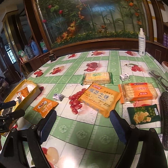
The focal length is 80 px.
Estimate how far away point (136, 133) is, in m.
0.055
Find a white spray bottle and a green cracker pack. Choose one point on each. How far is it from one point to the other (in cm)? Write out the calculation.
White spray bottle: pixel (142, 42), depth ~ 29.9 cm
Green cracker pack: pixel (98, 78), depth ~ 25.5 cm
Offset across the image ~ 36.7 cm
Depth offset = 29.9 - 25.5 = 4.4 cm
Straight-line distance = sqrt(offset across the image**2 + depth offset**2) = sqrt(36.7**2 + 4.4**2) = 37.0 cm
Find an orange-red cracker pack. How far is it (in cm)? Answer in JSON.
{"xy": [138, 93], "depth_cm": 16.8}
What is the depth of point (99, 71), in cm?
31.8
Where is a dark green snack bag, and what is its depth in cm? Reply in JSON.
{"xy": [143, 115], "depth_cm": 13.3}
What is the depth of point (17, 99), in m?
0.327
